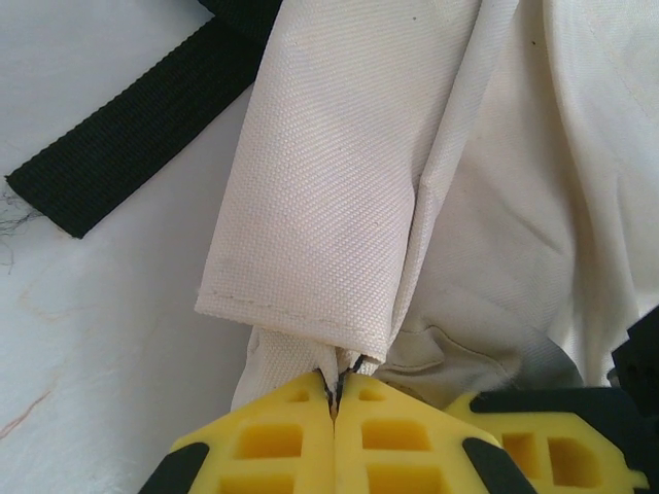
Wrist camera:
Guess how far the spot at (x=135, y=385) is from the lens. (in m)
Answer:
0.134
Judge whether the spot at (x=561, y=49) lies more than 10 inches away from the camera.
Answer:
Nope.
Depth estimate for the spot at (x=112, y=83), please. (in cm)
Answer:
12.4
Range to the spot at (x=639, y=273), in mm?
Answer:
190
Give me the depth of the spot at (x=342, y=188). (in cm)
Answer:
9.7
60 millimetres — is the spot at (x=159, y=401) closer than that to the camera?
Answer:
Nope.
